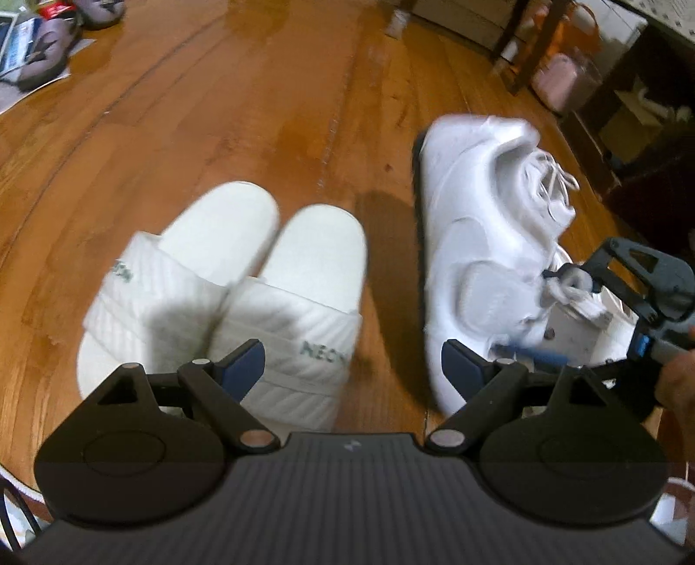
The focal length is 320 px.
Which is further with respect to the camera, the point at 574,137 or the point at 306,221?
the point at 574,137

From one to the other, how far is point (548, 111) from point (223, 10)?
112.1cm

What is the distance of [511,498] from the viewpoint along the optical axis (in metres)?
0.040

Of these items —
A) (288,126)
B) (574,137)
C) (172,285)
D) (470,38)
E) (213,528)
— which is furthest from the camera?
(470,38)

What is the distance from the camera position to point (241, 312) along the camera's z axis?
0.707 feet

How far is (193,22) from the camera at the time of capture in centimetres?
56.4

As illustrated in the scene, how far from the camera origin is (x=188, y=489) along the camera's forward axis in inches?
1.67

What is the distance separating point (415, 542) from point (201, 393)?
0.211 ft

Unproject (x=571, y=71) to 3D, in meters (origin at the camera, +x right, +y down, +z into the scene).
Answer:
(0.745, -0.680, 0.755)

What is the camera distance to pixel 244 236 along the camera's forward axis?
298 mm

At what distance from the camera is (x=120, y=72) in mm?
407

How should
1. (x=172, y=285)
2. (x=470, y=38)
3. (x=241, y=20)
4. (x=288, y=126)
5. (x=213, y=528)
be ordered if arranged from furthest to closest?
(x=470, y=38), (x=241, y=20), (x=288, y=126), (x=172, y=285), (x=213, y=528)

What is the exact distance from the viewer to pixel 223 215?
30.1 cm

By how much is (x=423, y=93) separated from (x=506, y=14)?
0.800 meters

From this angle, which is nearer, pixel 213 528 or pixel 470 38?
pixel 213 528

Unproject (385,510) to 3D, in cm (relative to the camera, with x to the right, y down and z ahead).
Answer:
(0.5, 3.8, 4.2)

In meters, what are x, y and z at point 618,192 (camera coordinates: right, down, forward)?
(0.708, -0.209, 0.629)

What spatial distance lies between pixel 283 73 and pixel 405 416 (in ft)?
1.911

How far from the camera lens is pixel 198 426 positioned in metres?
0.060

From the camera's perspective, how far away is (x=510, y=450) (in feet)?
0.172

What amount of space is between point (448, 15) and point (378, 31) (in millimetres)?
425

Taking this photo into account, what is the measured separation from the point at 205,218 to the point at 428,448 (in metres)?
0.296
